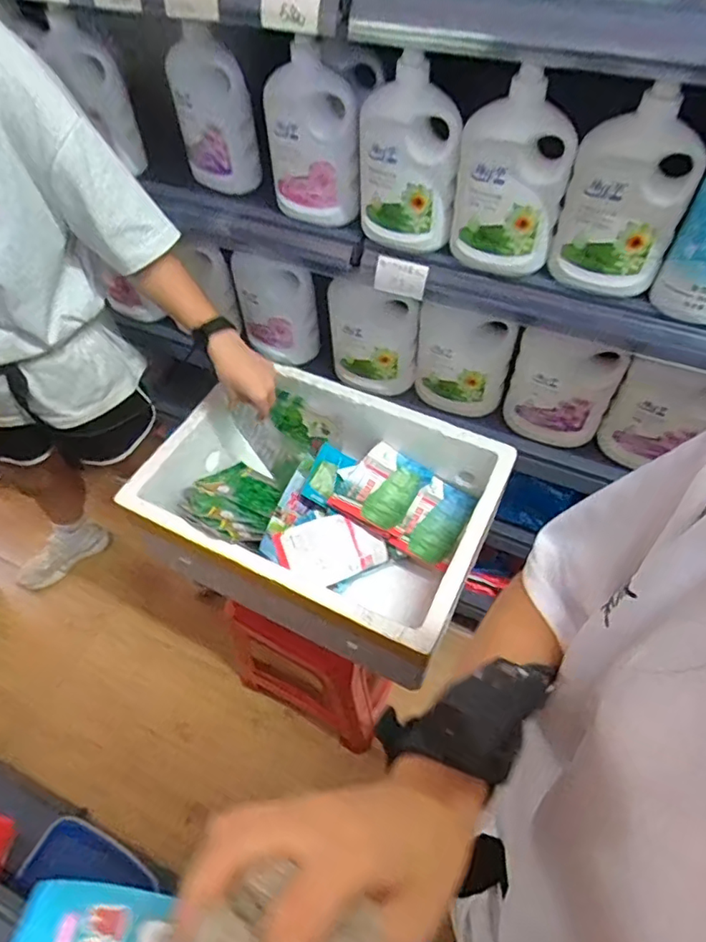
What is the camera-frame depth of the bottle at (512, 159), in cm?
65.4
